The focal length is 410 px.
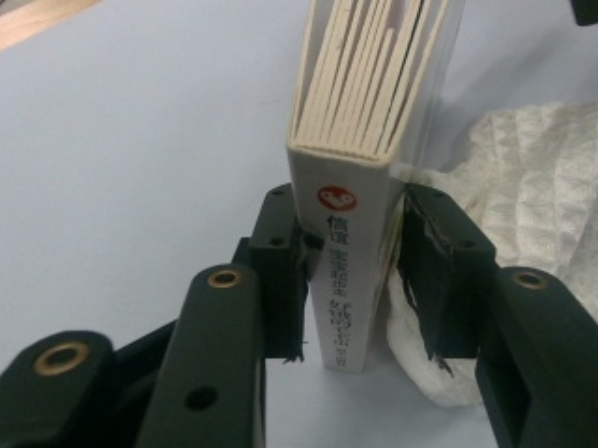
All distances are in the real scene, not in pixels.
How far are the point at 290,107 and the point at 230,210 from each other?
83mm

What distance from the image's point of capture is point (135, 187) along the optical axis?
0.754 ft

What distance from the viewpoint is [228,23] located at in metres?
0.313

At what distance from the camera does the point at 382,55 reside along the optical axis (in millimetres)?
67

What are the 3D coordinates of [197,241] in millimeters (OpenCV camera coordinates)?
(-50, 9, 207)

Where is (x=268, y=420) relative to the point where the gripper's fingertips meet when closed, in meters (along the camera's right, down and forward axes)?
(-0.030, 0.069, 0.046)

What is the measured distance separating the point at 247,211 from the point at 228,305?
146mm

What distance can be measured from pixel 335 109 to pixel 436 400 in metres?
0.123

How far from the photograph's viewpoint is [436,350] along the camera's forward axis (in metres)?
0.085

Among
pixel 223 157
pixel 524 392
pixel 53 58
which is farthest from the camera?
pixel 53 58

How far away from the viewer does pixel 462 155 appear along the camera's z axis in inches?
8.58

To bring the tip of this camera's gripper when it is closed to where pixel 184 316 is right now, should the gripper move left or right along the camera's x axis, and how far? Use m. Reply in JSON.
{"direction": "left", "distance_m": 0.037}

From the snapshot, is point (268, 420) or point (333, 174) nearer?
point (333, 174)

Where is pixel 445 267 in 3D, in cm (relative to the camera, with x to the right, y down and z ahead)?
(2.9, 0.9, 7.9)

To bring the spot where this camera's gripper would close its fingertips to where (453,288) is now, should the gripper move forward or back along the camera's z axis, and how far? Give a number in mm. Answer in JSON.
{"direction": "back", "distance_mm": 34}

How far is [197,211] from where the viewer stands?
0.217 meters

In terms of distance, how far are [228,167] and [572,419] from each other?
0.680 ft

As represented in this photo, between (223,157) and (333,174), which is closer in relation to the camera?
(333,174)

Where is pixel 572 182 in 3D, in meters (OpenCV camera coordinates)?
(0.099, -0.015, 0.138)

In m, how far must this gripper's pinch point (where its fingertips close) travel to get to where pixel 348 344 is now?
0.039

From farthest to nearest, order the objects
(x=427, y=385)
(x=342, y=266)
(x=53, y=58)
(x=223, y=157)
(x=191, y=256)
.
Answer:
(x=53, y=58) → (x=223, y=157) → (x=191, y=256) → (x=427, y=385) → (x=342, y=266)

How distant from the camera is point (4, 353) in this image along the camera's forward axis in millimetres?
185

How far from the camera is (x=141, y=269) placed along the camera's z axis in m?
0.201

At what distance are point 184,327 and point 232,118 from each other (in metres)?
0.207

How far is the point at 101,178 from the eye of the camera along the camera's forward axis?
0.774 ft

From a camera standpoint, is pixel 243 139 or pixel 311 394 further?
pixel 243 139

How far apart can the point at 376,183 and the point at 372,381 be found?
0.119 metres
